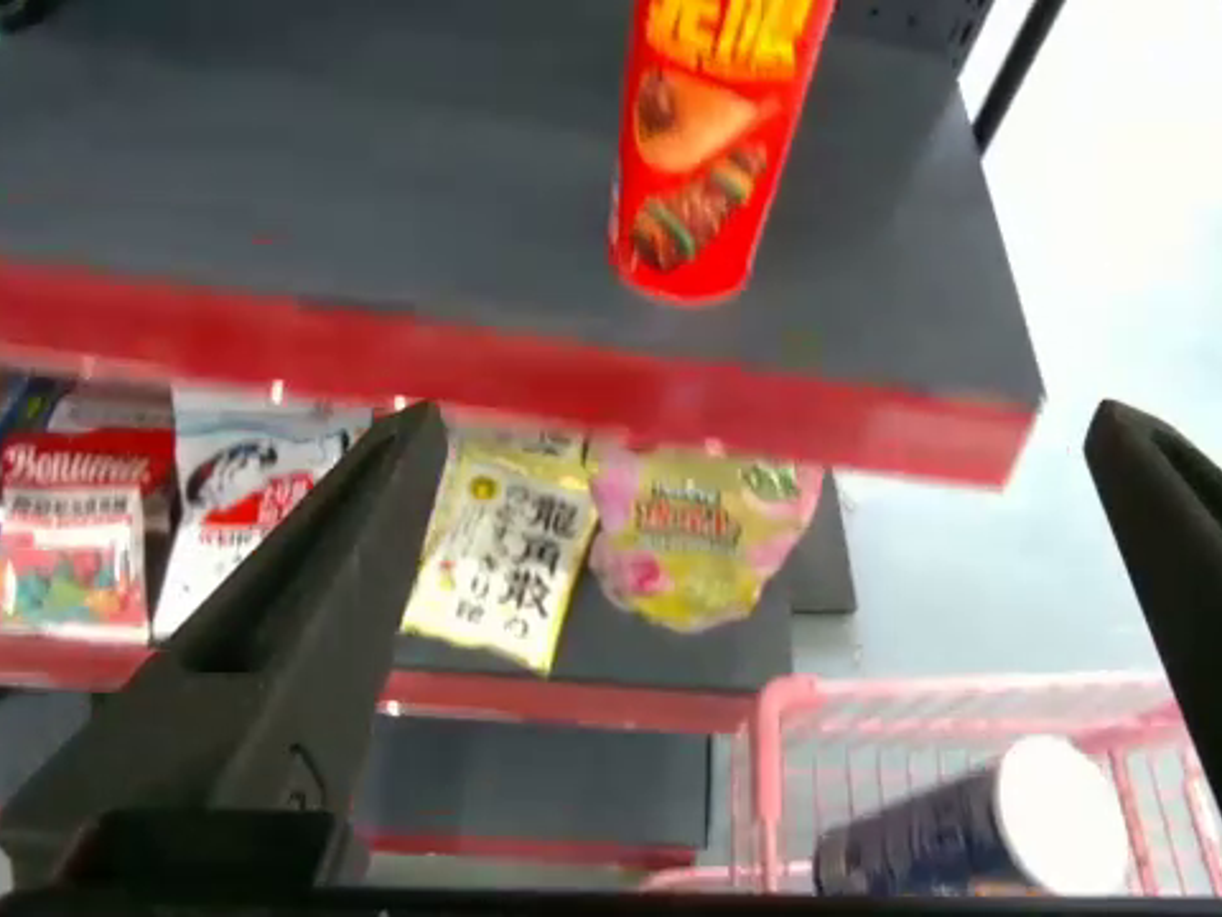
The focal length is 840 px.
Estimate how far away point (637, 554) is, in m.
0.641
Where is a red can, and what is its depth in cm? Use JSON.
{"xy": [701, 141], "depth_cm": 27.9}
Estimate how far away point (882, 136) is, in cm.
44.2
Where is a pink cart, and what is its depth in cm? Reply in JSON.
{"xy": [907, 701], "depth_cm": 47.9}
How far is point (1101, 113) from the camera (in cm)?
229.3
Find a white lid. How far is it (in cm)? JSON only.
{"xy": [1065, 818], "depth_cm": 37.6}
